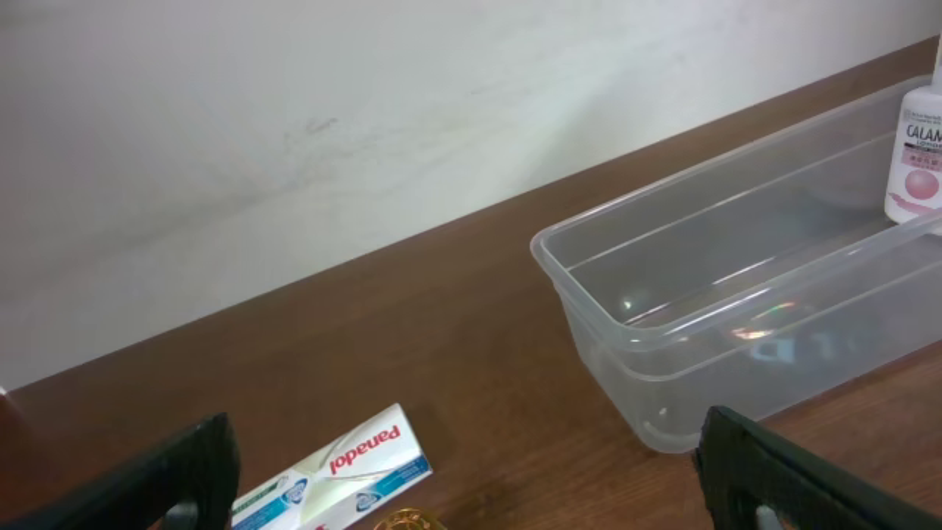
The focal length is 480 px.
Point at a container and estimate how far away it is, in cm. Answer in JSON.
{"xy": [738, 333], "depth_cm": 21.5}
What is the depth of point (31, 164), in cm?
50.6
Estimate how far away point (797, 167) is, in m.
0.33
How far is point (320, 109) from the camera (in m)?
0.54
